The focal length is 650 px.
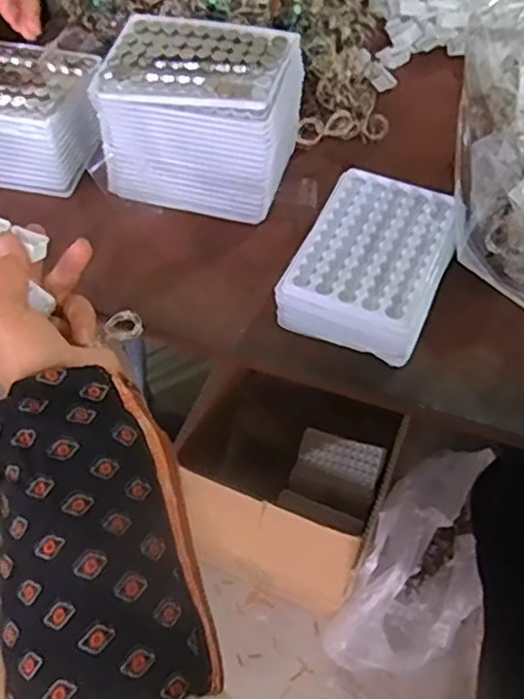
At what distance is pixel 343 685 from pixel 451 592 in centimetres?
22.2

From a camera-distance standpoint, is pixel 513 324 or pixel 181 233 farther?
pixel 181 233

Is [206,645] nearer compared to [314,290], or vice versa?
[206,645]

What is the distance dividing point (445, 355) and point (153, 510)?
22.0cm

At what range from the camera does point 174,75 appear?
44.9 cm

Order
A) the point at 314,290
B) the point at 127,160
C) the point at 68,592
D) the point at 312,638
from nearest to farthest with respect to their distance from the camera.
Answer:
the point at 68,592, the point at 314,290, the point at 127,160, the point at 312,638

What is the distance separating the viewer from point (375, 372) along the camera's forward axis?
0.434m

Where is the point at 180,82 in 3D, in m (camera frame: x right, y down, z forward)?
(-0.055, -0.180, 0.444)

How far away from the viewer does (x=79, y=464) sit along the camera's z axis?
1.074 feet

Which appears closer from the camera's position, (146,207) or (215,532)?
(146,207)

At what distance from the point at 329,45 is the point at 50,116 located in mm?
249

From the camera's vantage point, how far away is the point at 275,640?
39.75 inches

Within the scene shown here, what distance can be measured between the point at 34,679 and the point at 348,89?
489 millimetres

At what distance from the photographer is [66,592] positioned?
29.2 cm

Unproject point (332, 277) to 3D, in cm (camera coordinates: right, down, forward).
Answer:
(4.6, -4.7, 43.3)

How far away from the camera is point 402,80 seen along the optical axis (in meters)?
0.623

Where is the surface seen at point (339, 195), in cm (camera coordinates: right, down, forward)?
(5.6, -11.1, 47.6)

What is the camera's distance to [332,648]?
0.936 meters

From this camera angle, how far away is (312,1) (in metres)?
0.569

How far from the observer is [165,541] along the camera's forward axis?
0.326 metres

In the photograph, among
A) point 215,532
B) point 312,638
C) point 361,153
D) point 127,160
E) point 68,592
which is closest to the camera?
point 68,592

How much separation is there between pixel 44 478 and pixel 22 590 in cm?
5.4

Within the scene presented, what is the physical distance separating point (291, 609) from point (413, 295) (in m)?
0.750
